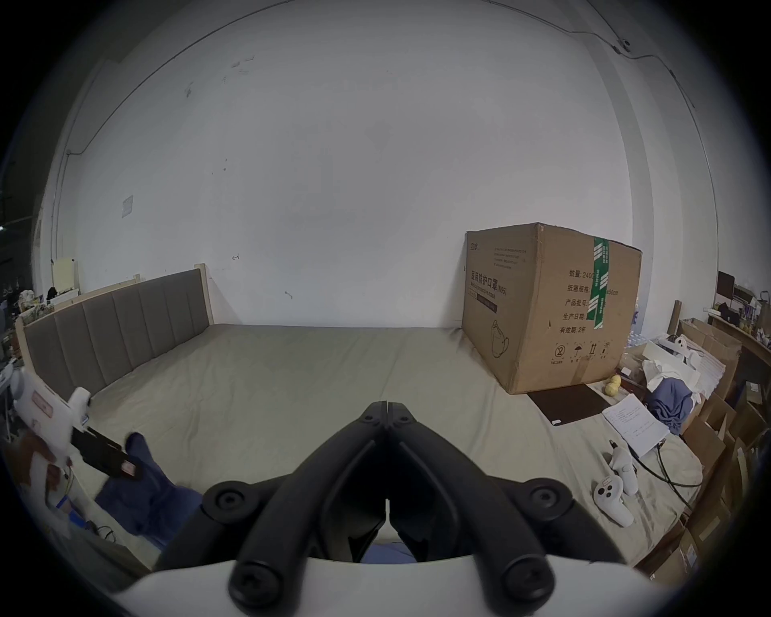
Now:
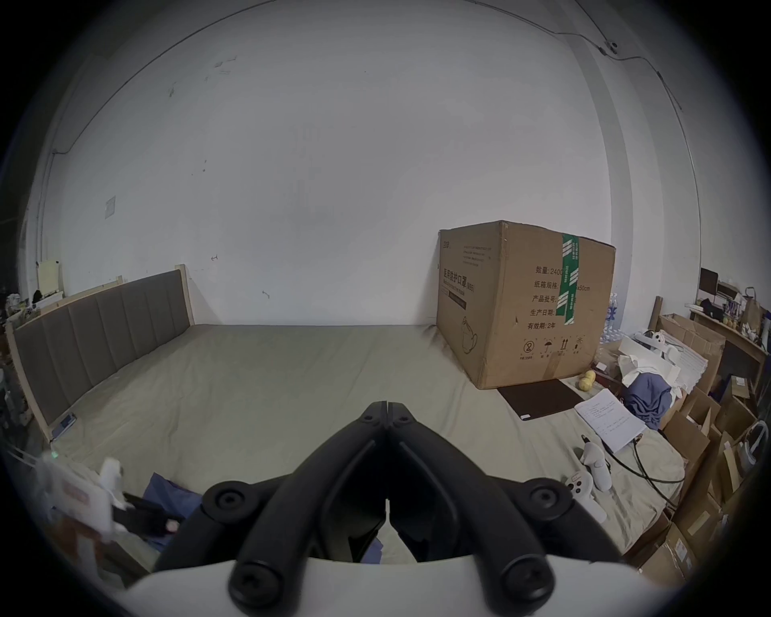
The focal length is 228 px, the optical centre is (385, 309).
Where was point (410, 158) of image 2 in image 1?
[435, 159]
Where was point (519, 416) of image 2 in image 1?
[551, 421]
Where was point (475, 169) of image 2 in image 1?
[500, 170]
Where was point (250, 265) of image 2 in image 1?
[273, 265]
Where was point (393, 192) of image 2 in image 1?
[419, 193]
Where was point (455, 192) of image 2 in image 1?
[482, 193]
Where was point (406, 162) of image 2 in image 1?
[431, 162]
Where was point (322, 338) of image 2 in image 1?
[347, 339]
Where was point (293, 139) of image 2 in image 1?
[316, 138]
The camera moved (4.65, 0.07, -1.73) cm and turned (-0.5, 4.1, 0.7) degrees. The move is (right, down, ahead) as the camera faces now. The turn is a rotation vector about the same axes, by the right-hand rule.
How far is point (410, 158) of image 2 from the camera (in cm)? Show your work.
Same point in image 1: (435, 159)
Lens distortion: too large to triangulate
Depth by eye ≈ 98.4 cm
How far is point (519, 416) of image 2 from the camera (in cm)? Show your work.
Same point in image 1: (551, 421)
Lens distortion: too large to triangulate
Depth by eye ≈ 49.8 cm
